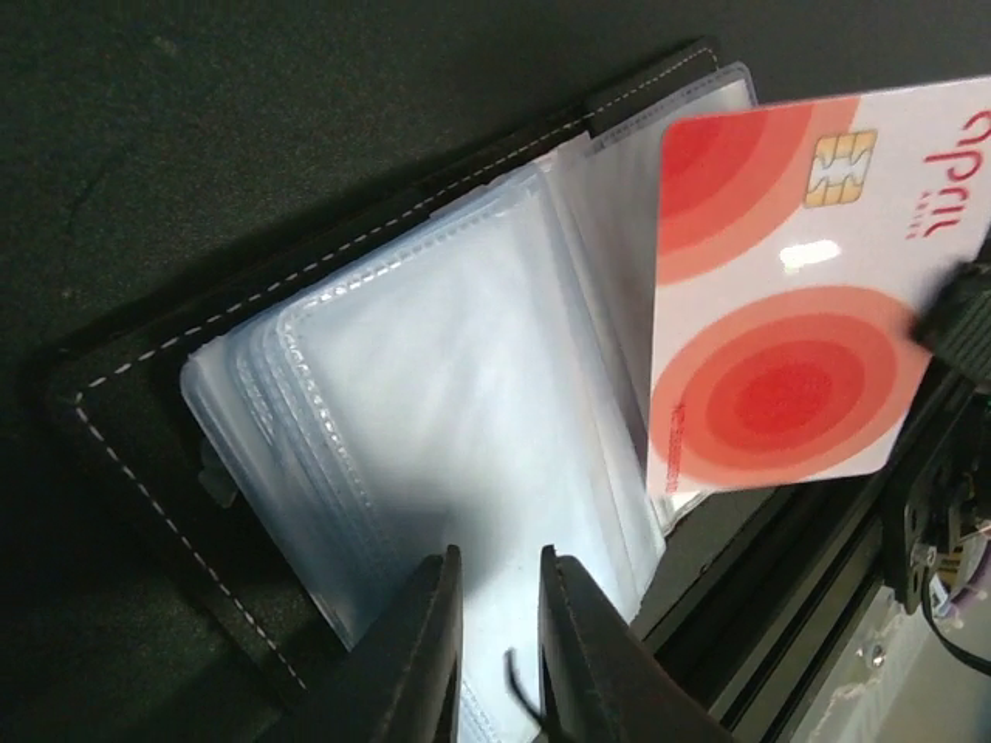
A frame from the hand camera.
Input: To bring the credit card seen at <782, 293> within the gripper's grasp, should the gripper travel toward the camera image's left side?
Output: no
Input: With col = 1 - int(2 * x / width), which index would the credit card seen at <782, 293> get, column 1 or column 0?
Output: column 0
